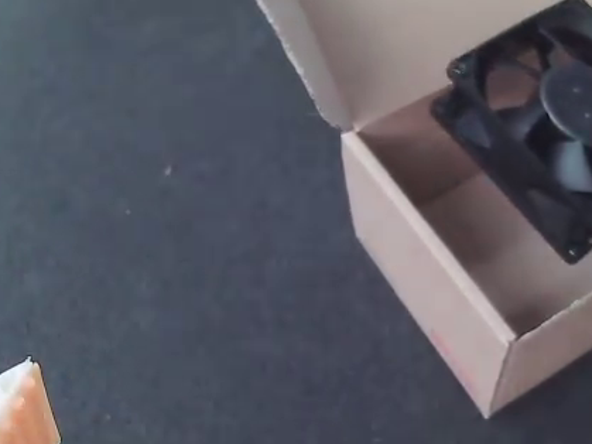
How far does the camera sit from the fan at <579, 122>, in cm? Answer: 30.4 centimetres
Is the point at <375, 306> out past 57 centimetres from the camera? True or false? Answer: false
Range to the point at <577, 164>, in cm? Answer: 30.6 centimetres
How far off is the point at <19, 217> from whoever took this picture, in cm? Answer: 45.7 centimetres
